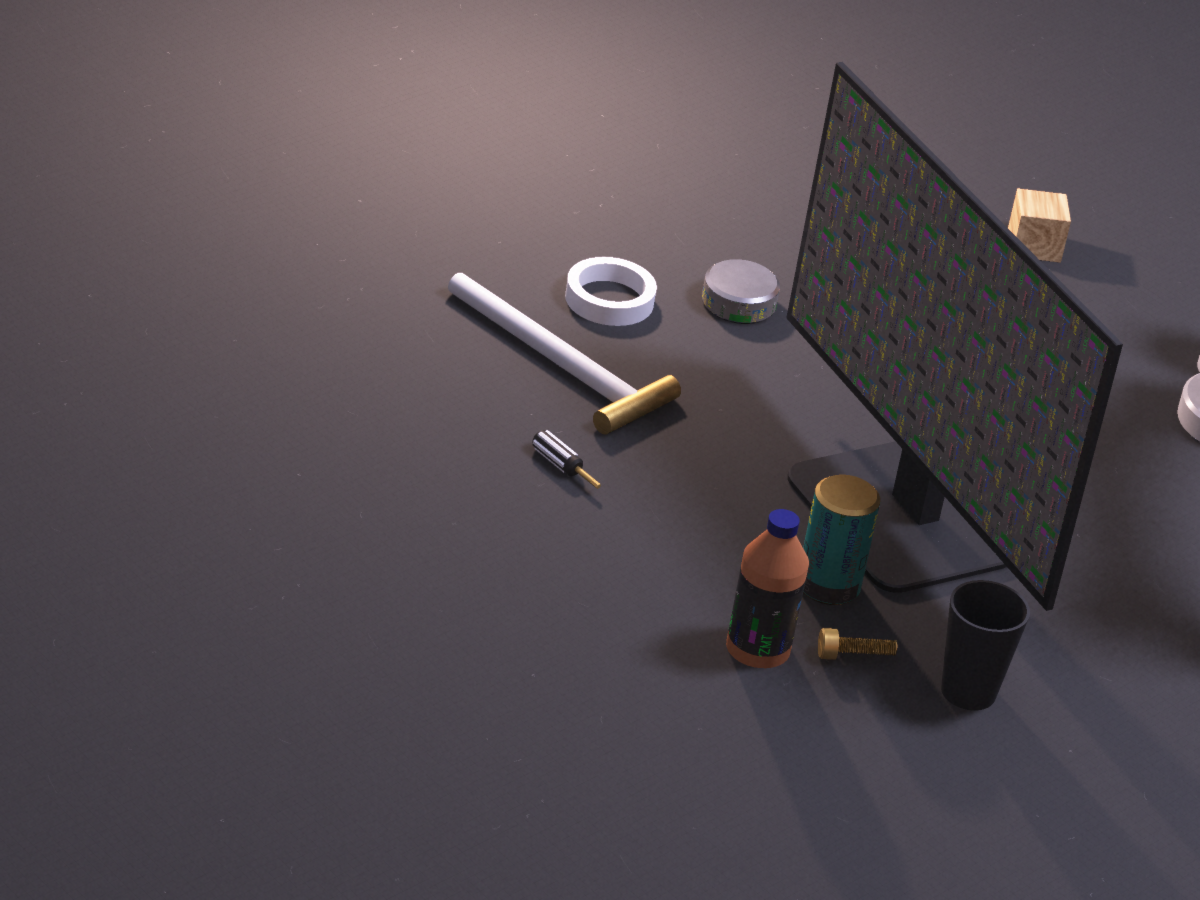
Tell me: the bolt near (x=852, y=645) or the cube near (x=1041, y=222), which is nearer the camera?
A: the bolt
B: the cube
A
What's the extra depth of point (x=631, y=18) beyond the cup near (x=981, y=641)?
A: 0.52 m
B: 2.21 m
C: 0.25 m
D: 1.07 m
D
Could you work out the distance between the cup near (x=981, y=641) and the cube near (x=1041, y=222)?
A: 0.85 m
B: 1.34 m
A
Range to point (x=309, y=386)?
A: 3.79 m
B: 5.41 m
A
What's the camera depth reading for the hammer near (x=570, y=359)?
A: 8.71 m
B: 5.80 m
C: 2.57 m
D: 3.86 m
D
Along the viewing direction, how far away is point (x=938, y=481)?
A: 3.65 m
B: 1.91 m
A
